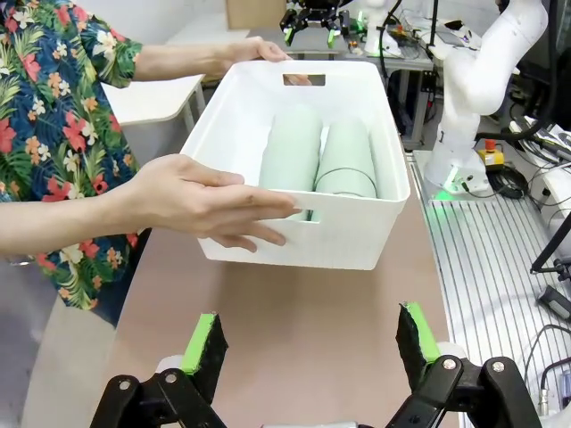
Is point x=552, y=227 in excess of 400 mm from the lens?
yes
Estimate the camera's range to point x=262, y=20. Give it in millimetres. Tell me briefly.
Somewhere near 2001 mm.
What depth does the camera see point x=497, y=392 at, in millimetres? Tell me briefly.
68 mm.
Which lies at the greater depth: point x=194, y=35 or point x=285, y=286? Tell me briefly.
Point x=194, y=35 is the farther one.
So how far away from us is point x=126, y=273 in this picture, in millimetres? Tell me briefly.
Looks like 672 mm.
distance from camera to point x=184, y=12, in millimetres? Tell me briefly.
It's roughly 2430 mm from the lens.
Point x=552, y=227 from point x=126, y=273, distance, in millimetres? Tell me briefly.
Close to 1227 mm.
